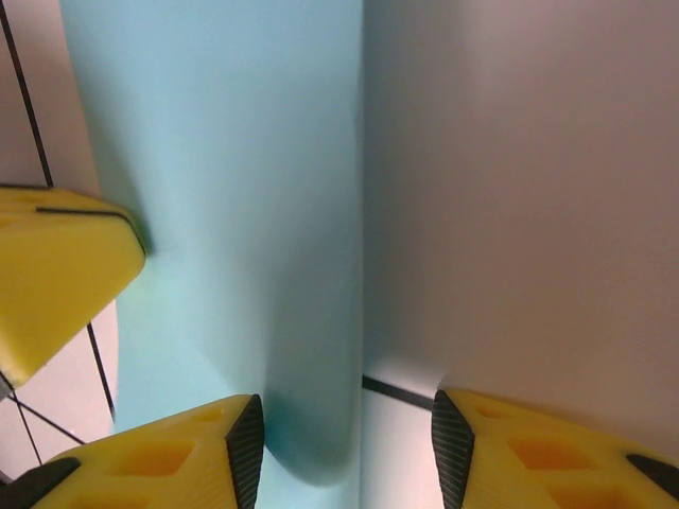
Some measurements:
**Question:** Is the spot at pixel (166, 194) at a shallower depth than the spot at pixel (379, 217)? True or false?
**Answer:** False

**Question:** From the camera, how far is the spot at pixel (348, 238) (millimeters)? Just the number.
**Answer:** 90

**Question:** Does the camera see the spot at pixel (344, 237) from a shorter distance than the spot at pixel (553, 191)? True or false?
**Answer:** False

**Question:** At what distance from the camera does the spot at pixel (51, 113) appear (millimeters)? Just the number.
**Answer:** 127

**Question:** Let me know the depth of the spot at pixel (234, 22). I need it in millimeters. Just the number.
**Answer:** 85

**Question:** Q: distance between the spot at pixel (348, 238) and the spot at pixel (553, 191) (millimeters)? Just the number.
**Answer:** 40

